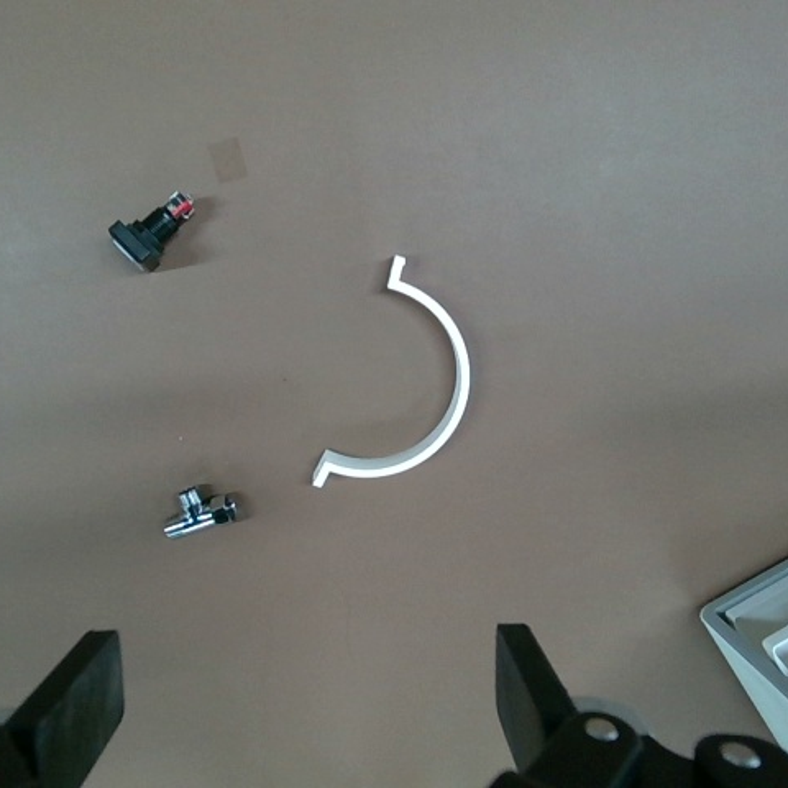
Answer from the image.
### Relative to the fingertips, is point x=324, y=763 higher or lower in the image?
lower

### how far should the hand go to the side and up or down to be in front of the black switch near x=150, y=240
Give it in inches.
left: 5.4; up: 6.0

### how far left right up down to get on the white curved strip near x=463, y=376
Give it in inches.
right: 3.9; up: 2.0

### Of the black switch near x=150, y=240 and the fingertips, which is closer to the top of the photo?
the black switch near x=150, y=240

